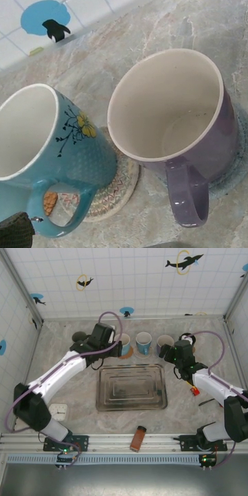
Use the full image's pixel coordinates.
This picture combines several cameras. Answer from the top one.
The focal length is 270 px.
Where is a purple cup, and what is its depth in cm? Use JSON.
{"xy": [171, 110], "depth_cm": 25.0}
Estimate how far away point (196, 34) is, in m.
0.325
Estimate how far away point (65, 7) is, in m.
0.442
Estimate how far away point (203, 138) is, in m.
0.159
